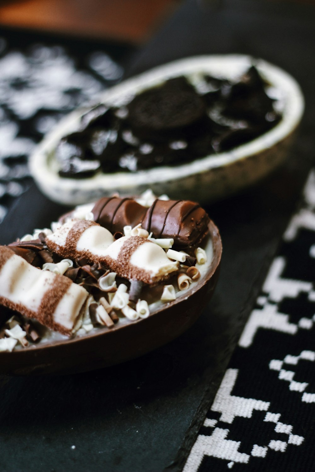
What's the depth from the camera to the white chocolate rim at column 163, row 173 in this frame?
37.9 cm
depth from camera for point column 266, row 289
36.1 cm
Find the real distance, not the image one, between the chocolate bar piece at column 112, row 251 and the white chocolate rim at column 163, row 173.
9.1 cm
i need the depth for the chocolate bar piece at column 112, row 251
29.8 cm
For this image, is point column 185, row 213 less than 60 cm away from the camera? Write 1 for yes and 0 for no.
1
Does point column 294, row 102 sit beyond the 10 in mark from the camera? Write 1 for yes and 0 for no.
1
